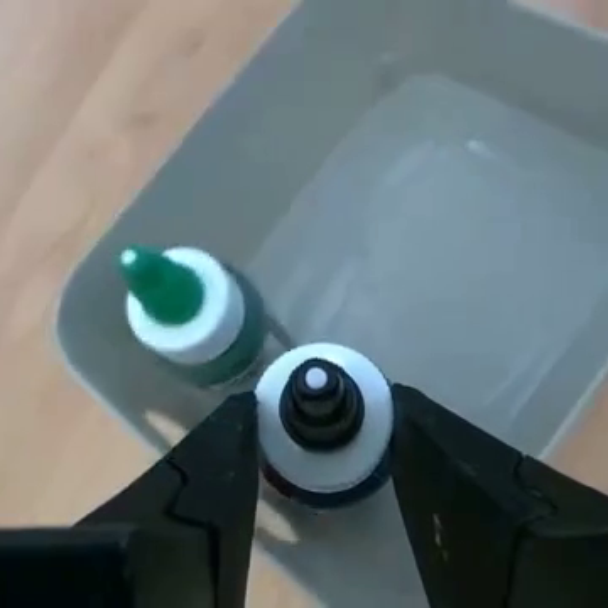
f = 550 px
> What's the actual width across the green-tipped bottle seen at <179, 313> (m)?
Around 0.026 m, I'd say.
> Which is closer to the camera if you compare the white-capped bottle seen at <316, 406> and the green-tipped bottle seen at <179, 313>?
The white-capped bottle, it seems.
